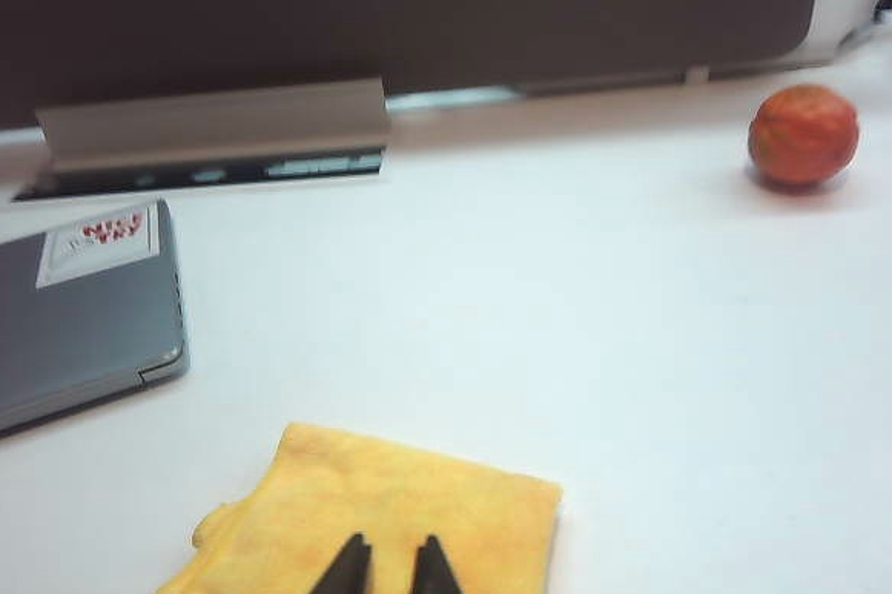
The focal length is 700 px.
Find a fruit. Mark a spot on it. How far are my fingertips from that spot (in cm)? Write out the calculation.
Where the fingertips would meet: pixel (396, 562), depth ≈ 9.6 cm
Fruit: pixel (802, 131), depth ≈ 50.6 cm
Ahead = object depth - fingertip depth = 50.6 - 9.6 = 41.0 cm
Right of the fingertips ≈ 25.5 cm
Down from the fingertips ≈ -15.2 cm
Straight-line distance = sqrt(ahead^2 + right^2 + down^2) = sqrt(41.0^2 + 25.5^2 + (-15.2)^2) = 50.6 cm
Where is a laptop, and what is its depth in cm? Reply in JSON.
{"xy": [72, 307], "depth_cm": 50.1}
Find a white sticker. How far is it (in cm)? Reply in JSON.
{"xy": [120, 238], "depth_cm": 57.1}
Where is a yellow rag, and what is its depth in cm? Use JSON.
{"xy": [335, 484], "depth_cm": 35.1}
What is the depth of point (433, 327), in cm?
46.9
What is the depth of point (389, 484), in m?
0.346
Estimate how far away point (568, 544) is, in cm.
33.3
